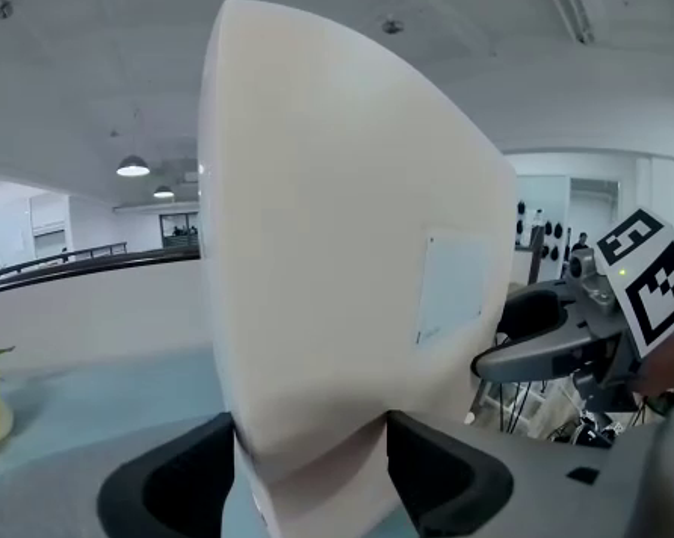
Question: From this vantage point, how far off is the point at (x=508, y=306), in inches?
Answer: 8.5 inches

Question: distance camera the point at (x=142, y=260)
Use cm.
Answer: 44.2 centimetres

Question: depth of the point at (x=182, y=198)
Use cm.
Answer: 543.8 centimetres

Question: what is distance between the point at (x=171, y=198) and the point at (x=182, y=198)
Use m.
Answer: 0.295 metres

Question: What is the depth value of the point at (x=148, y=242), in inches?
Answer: 204.5 inches

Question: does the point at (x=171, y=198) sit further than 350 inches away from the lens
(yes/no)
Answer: no

